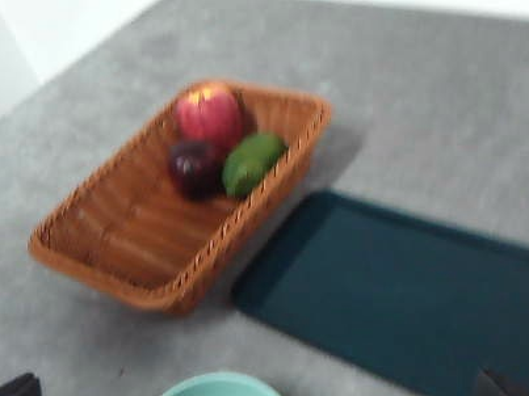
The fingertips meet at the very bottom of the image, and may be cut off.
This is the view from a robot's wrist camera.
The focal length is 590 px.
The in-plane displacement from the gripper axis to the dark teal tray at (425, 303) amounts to 137 millimeters right and 144 millimeters down.
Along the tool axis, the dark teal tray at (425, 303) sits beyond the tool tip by 329 millimeters.
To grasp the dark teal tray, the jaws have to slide right.
